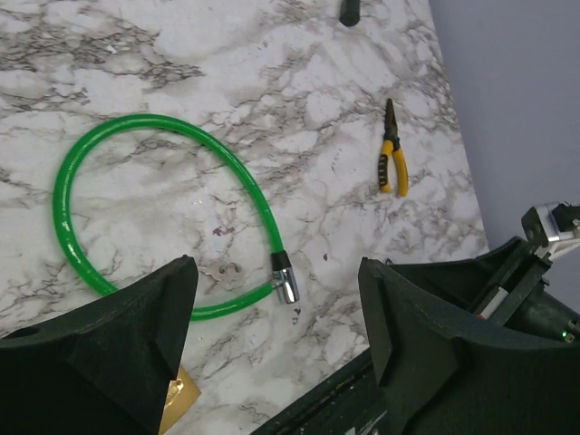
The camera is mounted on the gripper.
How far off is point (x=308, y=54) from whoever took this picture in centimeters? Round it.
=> 48 cm.
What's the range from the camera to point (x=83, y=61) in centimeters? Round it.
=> Somewhere near 31 cm.
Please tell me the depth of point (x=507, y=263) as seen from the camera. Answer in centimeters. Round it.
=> Roughly 30 cm from the viewpoint.
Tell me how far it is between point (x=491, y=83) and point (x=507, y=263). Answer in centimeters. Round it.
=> Roughly 54 cm.
